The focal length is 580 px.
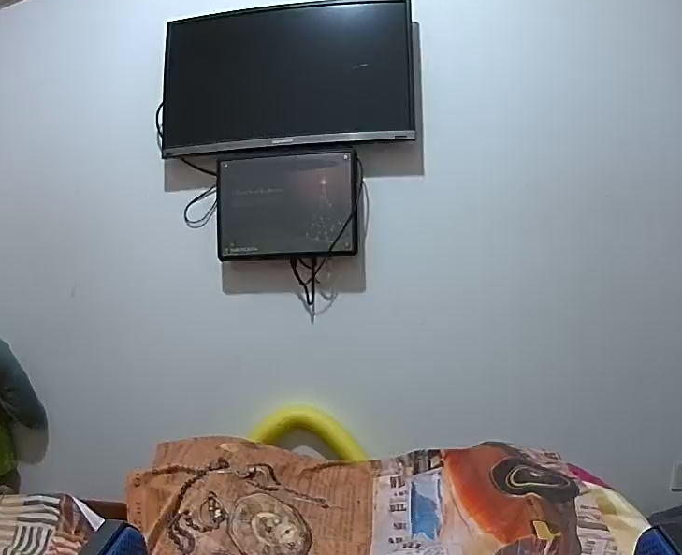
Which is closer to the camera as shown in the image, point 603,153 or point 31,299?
point 603,153

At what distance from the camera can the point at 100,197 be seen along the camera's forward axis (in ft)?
5.629

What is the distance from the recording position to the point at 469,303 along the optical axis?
1.599 metres

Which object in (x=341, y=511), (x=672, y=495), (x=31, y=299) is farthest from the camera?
(x=31, y=299)

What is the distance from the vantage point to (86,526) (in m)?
1.058

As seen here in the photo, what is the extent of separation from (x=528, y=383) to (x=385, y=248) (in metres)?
0.563

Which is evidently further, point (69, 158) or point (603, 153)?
point (69, 158)

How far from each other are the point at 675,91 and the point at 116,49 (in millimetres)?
1764

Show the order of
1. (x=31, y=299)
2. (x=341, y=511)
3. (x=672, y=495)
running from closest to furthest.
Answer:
(x=341, y=511)
(x=672, y=495)
(x=31, y=299)

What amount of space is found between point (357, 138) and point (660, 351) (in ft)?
3.542

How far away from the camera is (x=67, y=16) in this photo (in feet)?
5.658

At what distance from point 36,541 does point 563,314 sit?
1477mm

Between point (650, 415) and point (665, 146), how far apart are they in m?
0.826

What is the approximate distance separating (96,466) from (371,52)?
1547mm

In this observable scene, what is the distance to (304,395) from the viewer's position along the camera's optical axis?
1.658 meters

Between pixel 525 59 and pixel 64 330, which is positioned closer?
pixel 525 59

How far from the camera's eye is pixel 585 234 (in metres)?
1.558

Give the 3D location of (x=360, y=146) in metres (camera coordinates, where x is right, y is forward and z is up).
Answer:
(0.052, 1.617, 0.373)

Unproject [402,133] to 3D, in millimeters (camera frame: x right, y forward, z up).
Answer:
(163, 1545, 397)

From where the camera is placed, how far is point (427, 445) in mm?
1622

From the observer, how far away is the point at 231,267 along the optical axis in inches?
65.85

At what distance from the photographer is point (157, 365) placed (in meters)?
1.707

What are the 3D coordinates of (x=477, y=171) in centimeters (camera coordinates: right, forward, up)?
(37.9, 158.9, 30.5)
